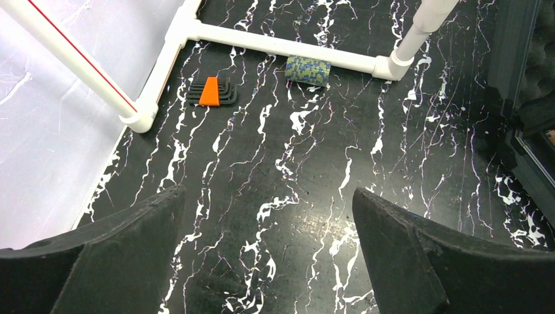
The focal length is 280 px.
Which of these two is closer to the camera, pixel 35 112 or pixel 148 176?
pixel 35 112

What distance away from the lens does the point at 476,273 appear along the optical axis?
6.0cm

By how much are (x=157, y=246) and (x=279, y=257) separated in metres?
0.28

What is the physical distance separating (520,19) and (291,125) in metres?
0.30

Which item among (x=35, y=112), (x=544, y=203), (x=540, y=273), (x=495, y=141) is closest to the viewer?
(x=540, y=273)

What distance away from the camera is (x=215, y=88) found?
452 millimetres

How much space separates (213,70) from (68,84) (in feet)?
0.68

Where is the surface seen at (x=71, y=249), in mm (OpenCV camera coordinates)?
(-48, 22, 67)

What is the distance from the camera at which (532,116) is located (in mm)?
365

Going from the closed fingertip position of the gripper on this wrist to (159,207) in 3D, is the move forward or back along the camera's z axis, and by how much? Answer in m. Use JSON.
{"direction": "back", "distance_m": 0.033}

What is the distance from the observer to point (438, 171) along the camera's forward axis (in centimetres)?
40.7

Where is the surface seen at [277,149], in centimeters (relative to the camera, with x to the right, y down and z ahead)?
(0.8, -1.5, 42.5)

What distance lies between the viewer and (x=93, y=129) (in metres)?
0.42

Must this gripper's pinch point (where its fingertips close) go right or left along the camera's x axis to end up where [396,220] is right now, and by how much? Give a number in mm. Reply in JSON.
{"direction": "right", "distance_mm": 46}

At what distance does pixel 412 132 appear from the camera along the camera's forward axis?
428 mm

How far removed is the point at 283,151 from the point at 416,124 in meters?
0.21

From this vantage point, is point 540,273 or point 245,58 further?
point 245,58

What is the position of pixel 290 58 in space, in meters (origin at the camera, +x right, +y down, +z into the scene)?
(0.029, -0.155, 0.434)

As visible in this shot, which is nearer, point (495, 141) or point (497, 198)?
point (497, 198)

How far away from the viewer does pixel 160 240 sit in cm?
11.6

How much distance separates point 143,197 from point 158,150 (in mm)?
74

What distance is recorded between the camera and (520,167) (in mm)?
377

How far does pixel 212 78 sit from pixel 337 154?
0.23 metres

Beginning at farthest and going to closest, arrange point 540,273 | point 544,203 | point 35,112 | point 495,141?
point 495,141
point 544,203
point 35,112
point 540,273

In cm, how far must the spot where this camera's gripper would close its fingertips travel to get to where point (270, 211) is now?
25.1

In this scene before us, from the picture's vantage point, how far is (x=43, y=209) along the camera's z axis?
373mm

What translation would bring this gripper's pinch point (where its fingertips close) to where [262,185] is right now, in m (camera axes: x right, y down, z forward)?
(-0.011, 0.019, 0.258)
